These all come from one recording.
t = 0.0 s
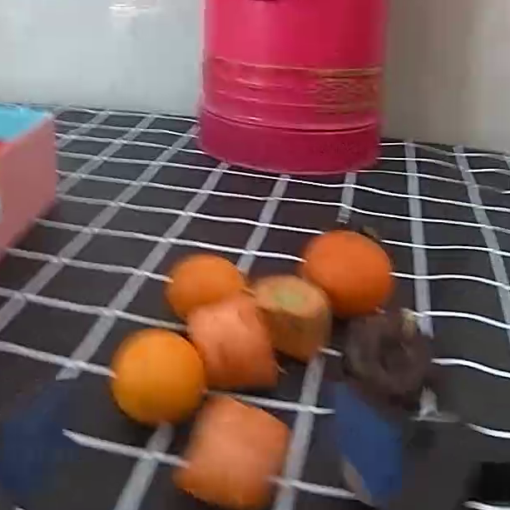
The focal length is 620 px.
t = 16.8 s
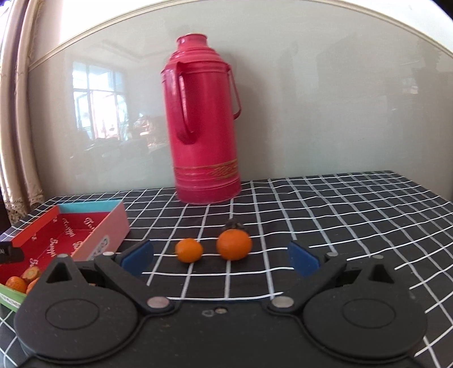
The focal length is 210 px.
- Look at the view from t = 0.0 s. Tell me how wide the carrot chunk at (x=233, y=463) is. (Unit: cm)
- roughly 2.9 centimetres
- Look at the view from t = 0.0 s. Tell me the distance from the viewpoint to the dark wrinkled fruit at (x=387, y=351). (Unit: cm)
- 21.0 centimetres from the camera.
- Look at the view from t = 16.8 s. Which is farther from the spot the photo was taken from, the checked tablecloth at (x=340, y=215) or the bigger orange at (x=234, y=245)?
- Looks like the checked tablecloth.
